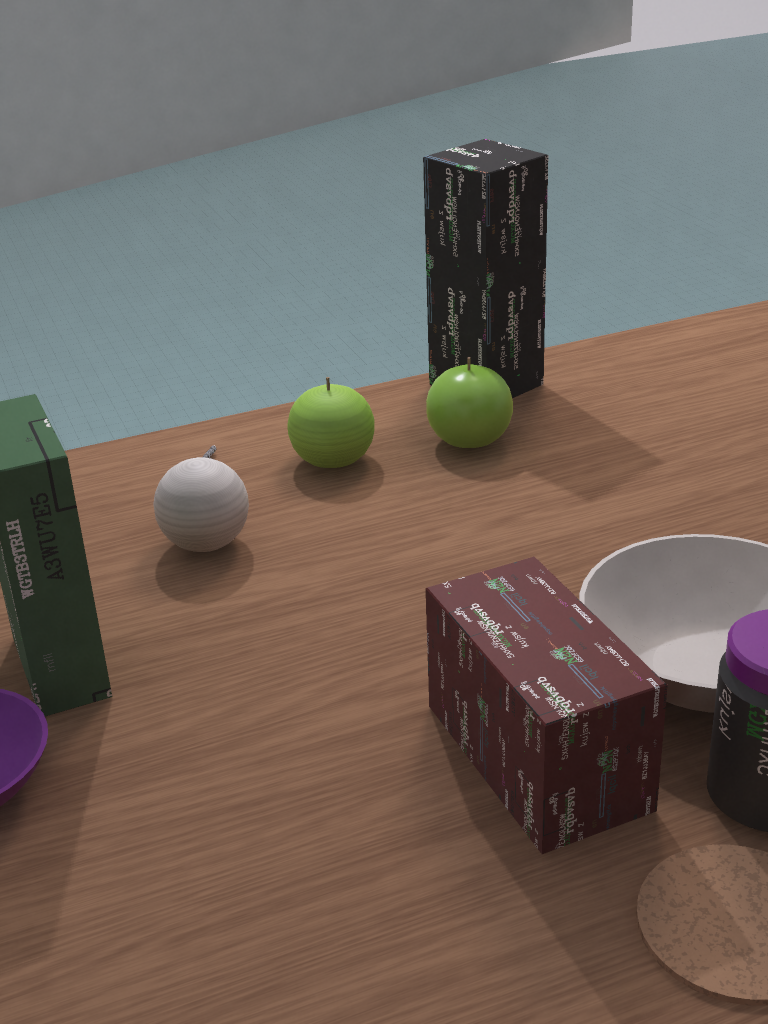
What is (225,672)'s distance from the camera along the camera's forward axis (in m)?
0.802

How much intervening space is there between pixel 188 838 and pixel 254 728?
90 mm

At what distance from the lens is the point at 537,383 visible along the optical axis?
3.672 ft

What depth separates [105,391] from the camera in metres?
3.052

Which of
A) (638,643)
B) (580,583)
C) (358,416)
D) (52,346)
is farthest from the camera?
(52,346)

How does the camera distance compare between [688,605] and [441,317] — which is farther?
[441,317]

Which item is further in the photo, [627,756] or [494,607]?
[494,607]

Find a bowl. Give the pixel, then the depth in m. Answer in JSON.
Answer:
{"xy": [680, 605], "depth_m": 0.820}

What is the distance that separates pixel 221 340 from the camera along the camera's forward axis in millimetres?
3278

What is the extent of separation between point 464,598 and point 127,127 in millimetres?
4098

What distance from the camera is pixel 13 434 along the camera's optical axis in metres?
0.726

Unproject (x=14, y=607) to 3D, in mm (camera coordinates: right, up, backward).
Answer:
(-206, -53, -739)

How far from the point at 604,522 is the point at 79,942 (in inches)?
18.47

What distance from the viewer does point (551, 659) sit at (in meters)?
0.662

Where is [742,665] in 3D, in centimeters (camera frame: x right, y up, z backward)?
(17.0, -7.3, -62.9)

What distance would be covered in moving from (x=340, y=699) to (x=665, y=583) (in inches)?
8.49

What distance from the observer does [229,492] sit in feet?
2.917

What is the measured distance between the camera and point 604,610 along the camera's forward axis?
2.602 ft
